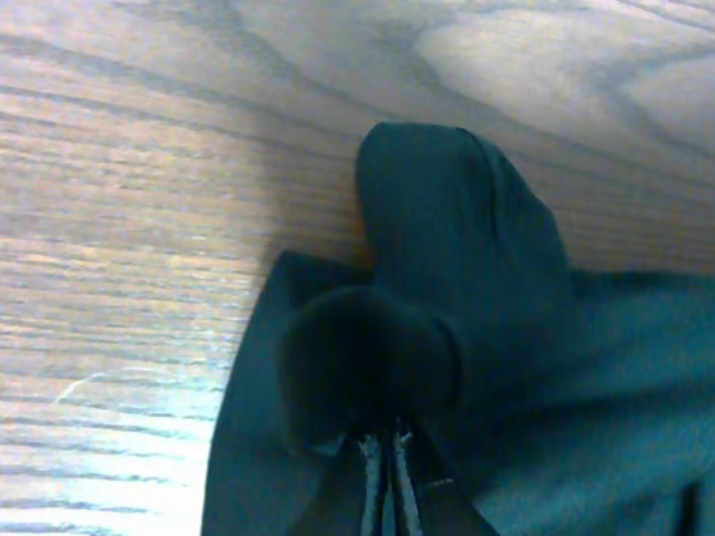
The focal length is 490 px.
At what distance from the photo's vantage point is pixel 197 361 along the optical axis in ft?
0.693

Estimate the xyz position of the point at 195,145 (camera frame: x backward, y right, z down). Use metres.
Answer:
(-0.216, -0.070, -0.054)

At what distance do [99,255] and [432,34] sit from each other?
18.2 centimetres

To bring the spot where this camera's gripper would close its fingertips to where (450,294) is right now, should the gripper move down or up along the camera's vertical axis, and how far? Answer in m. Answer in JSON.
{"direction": "up", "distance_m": 0.021}

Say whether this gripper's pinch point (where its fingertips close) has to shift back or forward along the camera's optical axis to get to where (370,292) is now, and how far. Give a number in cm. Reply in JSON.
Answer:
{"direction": "forward", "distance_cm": 12.8}

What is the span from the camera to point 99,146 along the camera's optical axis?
0.690 feet

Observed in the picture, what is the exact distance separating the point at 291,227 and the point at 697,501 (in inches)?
10.31

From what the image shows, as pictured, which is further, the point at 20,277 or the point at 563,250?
the point at 563,250

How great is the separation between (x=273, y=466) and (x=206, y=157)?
13.8 cm

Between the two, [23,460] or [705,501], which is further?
[705,501]

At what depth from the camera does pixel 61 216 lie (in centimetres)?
20.7

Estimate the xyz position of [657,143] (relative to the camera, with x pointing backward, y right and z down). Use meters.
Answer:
(-0.247, 0.160, -0.067)

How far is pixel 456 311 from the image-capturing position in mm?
230

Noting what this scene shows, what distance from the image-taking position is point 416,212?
0.226m

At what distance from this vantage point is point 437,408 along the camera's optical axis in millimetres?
230

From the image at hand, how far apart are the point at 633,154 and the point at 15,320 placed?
298 mm

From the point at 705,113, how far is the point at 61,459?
354 millimetres

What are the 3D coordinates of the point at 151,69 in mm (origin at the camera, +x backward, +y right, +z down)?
(-215, -89, -86)

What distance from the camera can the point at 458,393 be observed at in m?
0.229

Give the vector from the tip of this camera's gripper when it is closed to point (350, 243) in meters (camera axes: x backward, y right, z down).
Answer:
(-0.128, -0.008, -0.045)

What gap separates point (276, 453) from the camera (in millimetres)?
211

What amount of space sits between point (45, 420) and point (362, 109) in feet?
0.619

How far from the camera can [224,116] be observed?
21.8cm

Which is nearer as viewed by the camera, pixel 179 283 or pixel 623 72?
pixel 179 283

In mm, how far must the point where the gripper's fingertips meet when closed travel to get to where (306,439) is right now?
129
